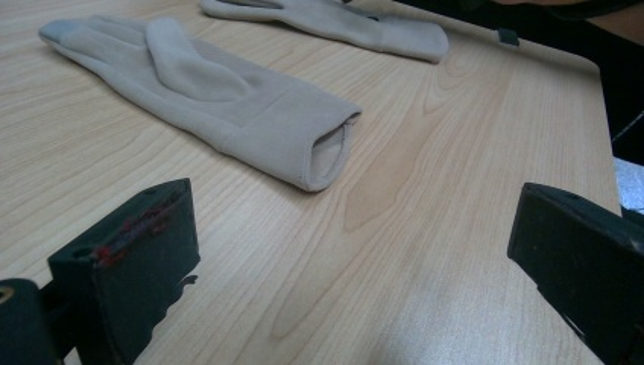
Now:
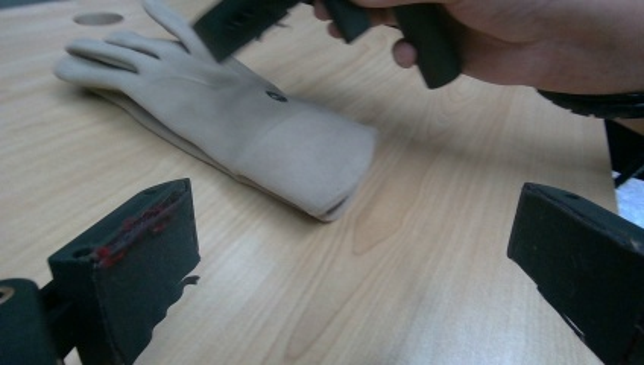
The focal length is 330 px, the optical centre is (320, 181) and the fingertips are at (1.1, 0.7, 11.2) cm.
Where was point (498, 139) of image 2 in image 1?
[497, 114]
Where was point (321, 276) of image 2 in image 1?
[310, 252]
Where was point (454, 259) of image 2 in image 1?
[450, 236]
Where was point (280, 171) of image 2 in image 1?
[269, 150]
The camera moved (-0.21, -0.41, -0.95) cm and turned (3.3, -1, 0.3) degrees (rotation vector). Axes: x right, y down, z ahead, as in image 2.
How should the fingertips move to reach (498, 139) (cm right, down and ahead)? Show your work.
In image 1: (497, 114)
Lens distortion: small
Without the rotation = (497, 114) rotated by (-3.3, 1, -0.3) degrees = (502, 132)
Parallax in y = 132 - 139 = -7 px, too small to triangulate
Depth ≈ 26.1 cm
Right of the camera = (x - centre x) · depth / focal length = (498 - 320) · 26.1 / 330 = 14.1 cm
Down from the camera = (y - centre y) · depth / focal length = (139 - 181) · 26.1 / 330 = -3.3 cm
From the fingertips = (right, down, depth) - fingertips = (14.1, -3.3, 26.1) - (1.1, 0.7, 11.2) = (13.0, -4.0, 14.9) cm
Between the fingers? no
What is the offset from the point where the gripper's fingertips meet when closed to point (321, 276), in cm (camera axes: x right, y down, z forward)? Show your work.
In image 1: (310, 252)
Lens distortion: small
Without the rotation = (310, 252) rotated by (-3.3, 1, -0.3) degrees = (316, 272)
Parallax in x = 316 - 321 = -5 px, too small to triangulate
Depth ≈ 15.2 cm
Right of the camera = (x - centre x) · depth / focal length = (321 - 320) · 15.2 / 330 = 0.0 cm
Down from the camera = (y - centre y) · depth / focal length = (276 - 181) · 15.2 / 330 = 4.4 cm
From the fingertips = (right, down, depth) - fingertips = (0.0, 4.4, 15.2) - (1.1, 0.7, 11.2) = (-1.1, 3.7, 4.0) cm
Between the fingers? no
